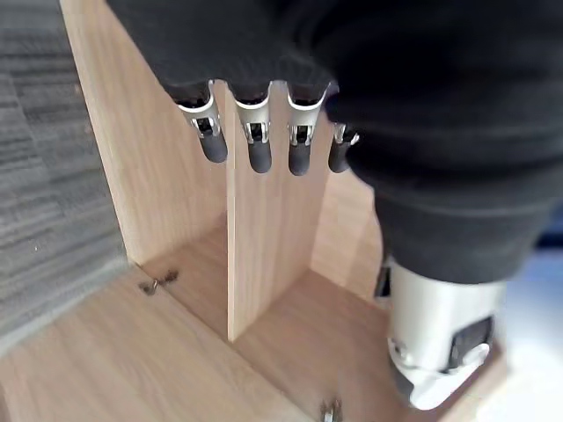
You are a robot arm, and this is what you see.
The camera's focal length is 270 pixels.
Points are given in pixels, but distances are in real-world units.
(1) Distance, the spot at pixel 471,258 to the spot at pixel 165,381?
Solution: About 26.5 in
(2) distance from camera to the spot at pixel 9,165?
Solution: About 20.6 in
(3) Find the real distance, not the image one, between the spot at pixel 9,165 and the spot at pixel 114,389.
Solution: About 19.6 in
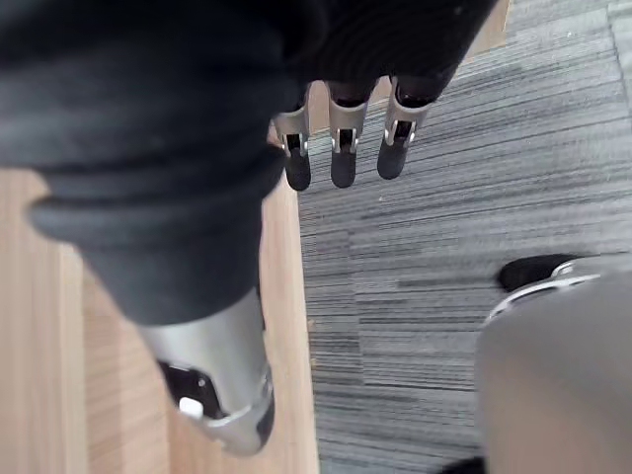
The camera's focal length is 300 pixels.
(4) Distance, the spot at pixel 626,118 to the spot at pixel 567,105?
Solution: About 3.2 in
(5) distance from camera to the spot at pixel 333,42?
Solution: About 2.7 in
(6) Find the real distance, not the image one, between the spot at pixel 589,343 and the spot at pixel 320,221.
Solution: About 21.3 in
